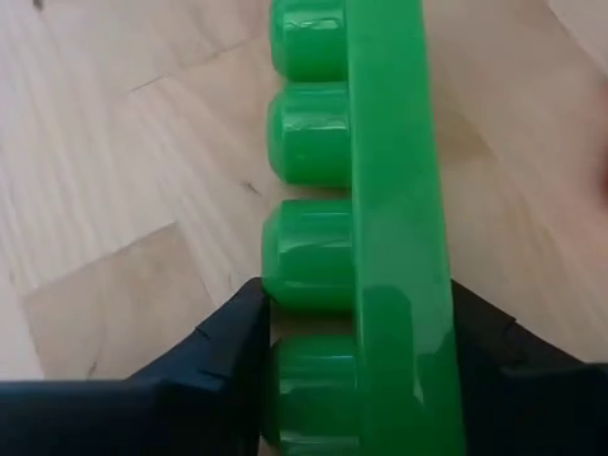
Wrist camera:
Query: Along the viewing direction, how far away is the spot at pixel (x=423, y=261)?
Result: The camera is 7.9 cm from the spot at pixel (x=423, y=261).
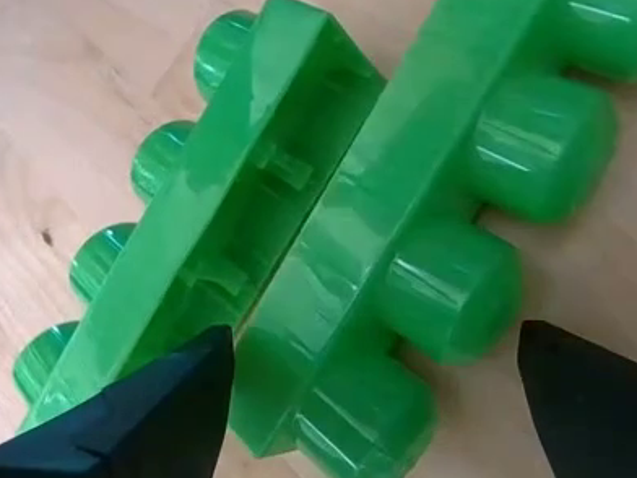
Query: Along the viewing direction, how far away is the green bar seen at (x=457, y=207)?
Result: The camera is 9.6 cm from the green bar seen at (x=457, y=207).
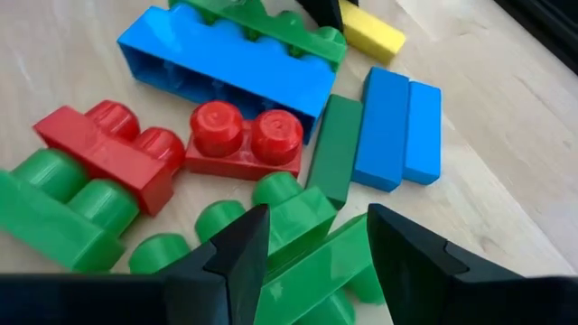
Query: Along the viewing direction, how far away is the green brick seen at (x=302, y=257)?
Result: The camera is 13.5 cm from the green brick seen at (x=302, y=257).
